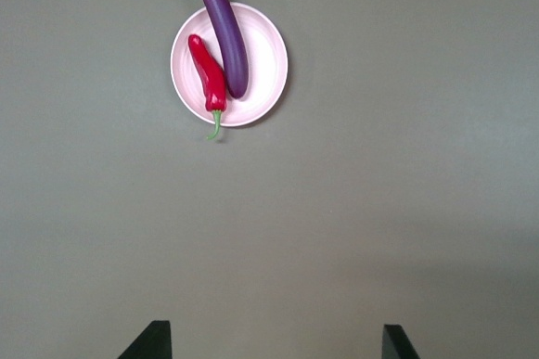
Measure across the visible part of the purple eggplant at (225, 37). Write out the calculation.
True size ≈ 3.7 cm
Edge pixels: (218, 40), (240, 33)
Apparent size = sqrt((240 - 218)^2 + (40 - 33)^2) = 23 px
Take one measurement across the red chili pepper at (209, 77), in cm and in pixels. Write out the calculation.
True size ≈ 14.6 cm
Edge pixels: (202, 39), (219, 127)
Apparent size = sqrt((219 - 202)^2 + (127 - 39)^2) = 90 px
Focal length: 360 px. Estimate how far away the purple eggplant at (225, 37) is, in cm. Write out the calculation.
Distance = focal length * true size / apparent size = 360 * 3.7 / 23 = 57.9 cm
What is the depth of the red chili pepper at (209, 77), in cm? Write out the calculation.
Distance = focal length * true size / apparent size = 360 * 14.6 / 90 = 58.4 cm
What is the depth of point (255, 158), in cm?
64.5
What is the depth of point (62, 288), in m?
0.700
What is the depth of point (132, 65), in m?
0.628
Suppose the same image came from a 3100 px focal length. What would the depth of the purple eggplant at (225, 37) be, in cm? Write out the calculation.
Distance = focal length * true size / apparent size = 3100 * 3.7 / 23 = 498.7 cm
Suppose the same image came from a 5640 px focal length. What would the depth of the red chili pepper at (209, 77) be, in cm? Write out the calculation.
Distance = focal length * true size / apparent size = 5640 * 14.6 / 90 = 914.9 cm
